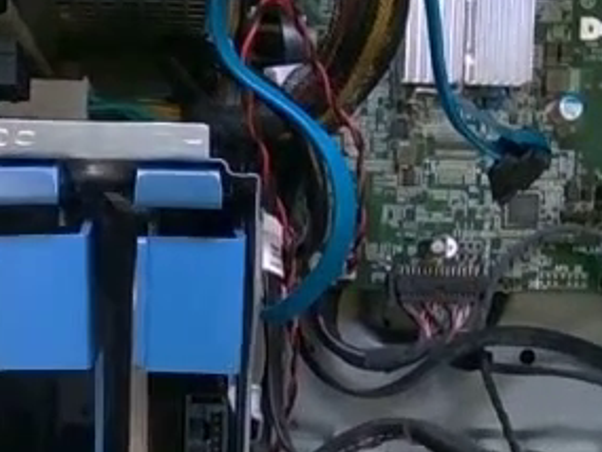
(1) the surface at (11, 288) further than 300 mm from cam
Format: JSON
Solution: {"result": false}
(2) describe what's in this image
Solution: It's the inside of a computer, with blue drive-bay pieces on the left, a green circuit board at the upper right and a mix of blue, red and black cables running between them.
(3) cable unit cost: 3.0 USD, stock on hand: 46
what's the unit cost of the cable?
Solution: 3.0 USD
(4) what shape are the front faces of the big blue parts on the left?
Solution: They're roughly rectangular with straight edges.
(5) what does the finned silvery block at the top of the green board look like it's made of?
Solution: It looks like bare metal, probably aluminium.
